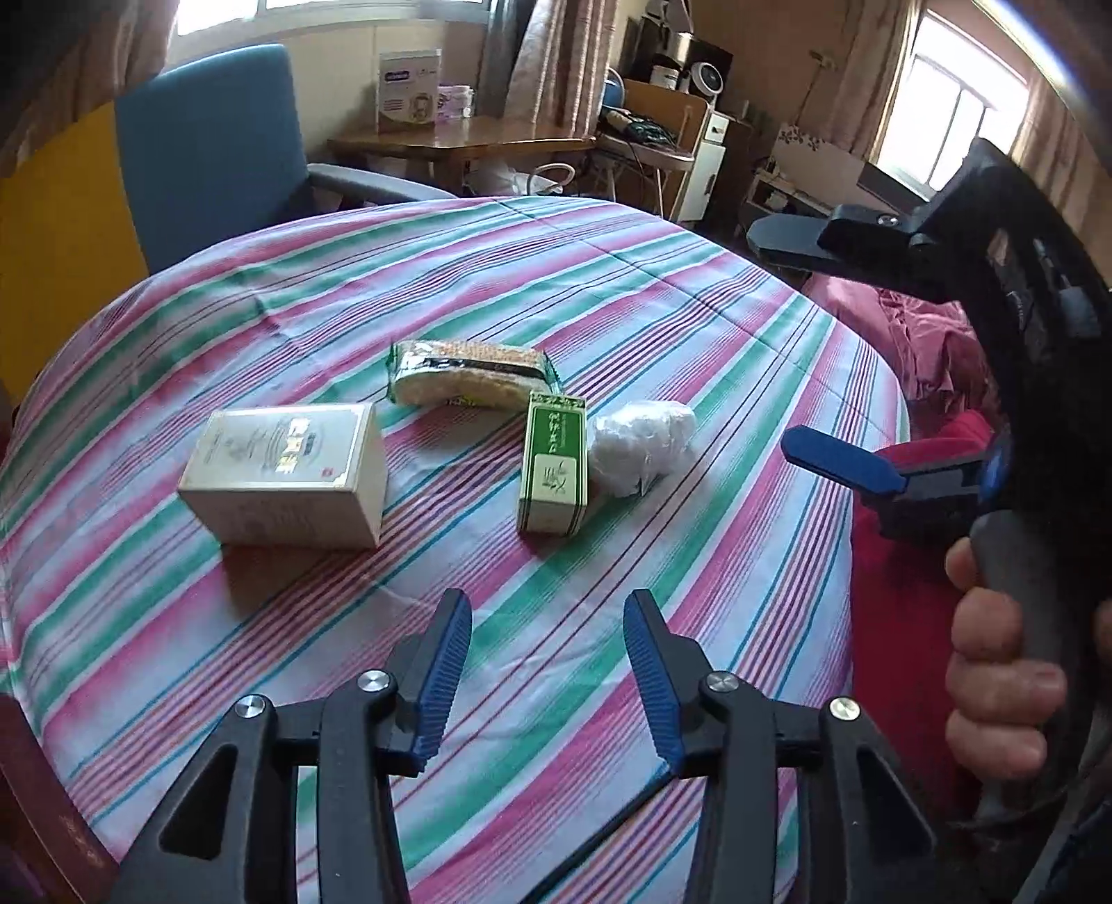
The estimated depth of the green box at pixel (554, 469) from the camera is 0.200 m.
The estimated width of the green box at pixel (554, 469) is 0.030 m.
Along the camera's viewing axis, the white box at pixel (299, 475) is 0.158 m out.
